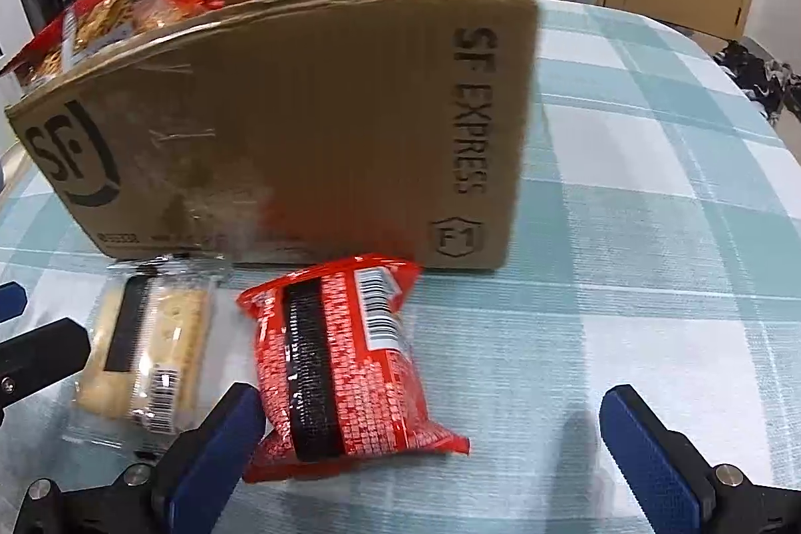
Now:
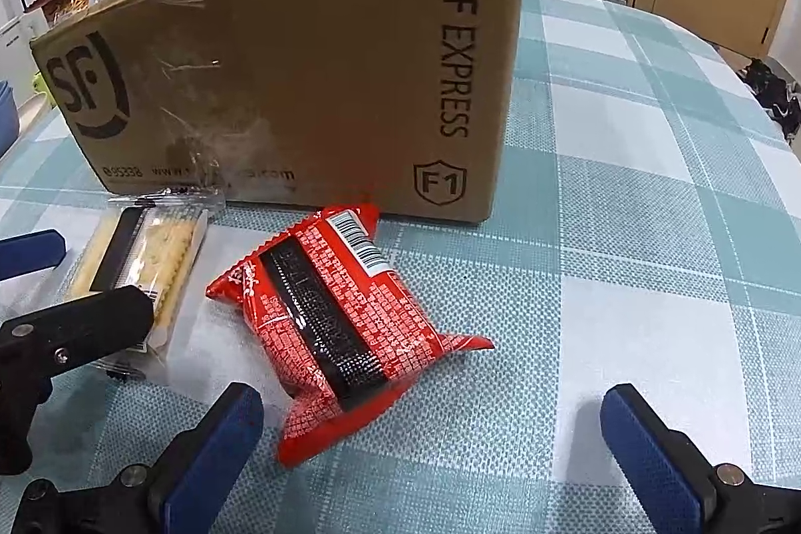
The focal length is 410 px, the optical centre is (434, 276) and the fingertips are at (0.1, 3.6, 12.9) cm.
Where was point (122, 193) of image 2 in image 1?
[120, 259]
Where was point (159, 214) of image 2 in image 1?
[165, 283]
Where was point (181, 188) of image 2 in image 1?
[184, 253]
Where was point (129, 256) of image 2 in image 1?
[140, 330]
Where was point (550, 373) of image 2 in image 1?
[579, 416]
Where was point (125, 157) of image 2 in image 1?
[120, 224]
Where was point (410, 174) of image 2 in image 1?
[424, 231]
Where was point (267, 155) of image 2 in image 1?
[272, 217]
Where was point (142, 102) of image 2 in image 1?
[132, 170]
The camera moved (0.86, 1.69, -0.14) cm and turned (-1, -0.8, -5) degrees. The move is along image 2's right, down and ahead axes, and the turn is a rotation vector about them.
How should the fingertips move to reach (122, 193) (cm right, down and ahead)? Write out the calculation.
Same point in image 1: (120, 259)
Lens distortion: too large to triangulate
Depth: about 16.2 cm
Right of the camera: about -16.1 cm
Down from the camera: about -4.3 cm
From the fingertips = (right, down, depth) - fingertips = (-16.1, -4.3, 16.2) - (0.1, 3.6, 12.9) = (-16.2, -7.9, 3.3) cm
Between the fingers? no
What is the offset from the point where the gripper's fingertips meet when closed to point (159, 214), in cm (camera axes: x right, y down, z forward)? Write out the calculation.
Same point in image 1: (165, 283)
Lens distortion: too large to triangulate
Depth: about 14.6 cm
Right of the camera: about -11.9 cm
Down from the camera: about -2.7 cm
From the fingertips = (right, down, depth) - fingertips = (-11.9, -2.7, 14.6) - (0.1, 3.6, 12.9) = (-12.0, -6.3, 1.7) cm
Between the fingers? no
